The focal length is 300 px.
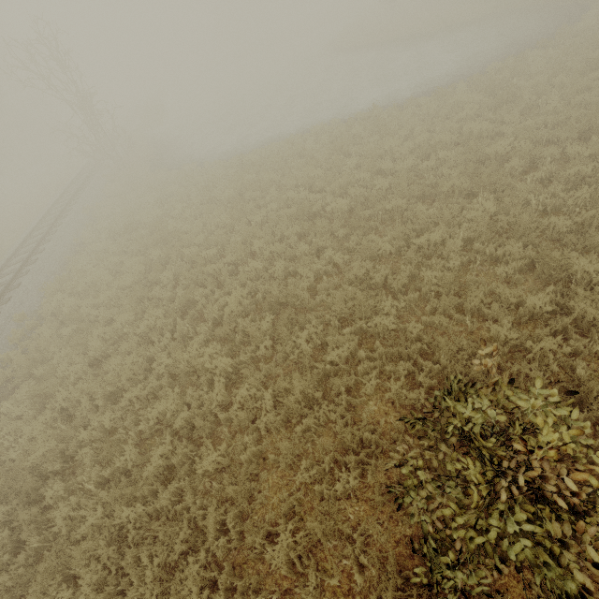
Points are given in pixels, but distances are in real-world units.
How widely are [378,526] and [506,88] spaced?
1549 centimetres

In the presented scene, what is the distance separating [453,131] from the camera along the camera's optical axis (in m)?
10.6

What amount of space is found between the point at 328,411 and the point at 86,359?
285 inches

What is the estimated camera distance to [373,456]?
15.3 feet

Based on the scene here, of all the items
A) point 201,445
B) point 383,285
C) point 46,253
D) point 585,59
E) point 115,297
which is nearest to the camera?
point 201,445

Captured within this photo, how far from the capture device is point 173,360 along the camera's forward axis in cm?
732

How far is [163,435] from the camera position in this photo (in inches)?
239

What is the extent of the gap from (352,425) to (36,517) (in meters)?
6.62

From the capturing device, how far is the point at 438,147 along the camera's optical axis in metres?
9.73

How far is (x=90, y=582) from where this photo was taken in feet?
15.1

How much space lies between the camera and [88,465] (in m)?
6.08

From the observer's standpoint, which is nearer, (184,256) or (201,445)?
(201,445)

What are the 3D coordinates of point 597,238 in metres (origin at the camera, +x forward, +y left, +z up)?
(5.80, -5.77, 1.19)

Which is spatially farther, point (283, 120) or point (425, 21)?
point (425, 21)

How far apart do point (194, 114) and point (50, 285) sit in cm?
2893

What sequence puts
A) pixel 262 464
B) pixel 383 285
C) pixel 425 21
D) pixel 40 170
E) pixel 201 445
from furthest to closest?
1. pixel 40 170
2. pixel 425 21
3. pixel 383 285
4. pixel 201 445
5. pixel 262 464

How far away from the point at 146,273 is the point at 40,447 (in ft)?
20.5

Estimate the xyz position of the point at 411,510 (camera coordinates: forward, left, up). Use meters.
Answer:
(2.94, -1.10, -2.07)

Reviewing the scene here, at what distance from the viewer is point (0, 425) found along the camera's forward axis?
768 centimetres

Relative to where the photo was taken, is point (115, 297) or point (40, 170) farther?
point (40, 170)

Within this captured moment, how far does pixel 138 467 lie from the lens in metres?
5.86

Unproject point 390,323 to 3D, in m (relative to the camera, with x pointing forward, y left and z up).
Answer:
(5.83, -1.78, -0.46)

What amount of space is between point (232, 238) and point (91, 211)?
13.0 metres
